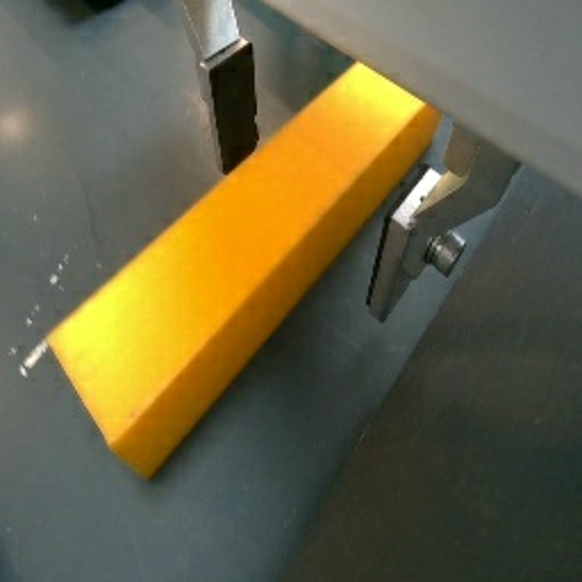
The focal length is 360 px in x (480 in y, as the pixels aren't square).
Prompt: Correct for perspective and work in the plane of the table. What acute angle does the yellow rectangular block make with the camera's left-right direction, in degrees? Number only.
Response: 45

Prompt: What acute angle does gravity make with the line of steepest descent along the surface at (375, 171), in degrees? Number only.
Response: 8

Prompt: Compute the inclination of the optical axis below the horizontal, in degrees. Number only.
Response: 58

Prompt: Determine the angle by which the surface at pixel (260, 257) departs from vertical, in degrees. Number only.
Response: 90

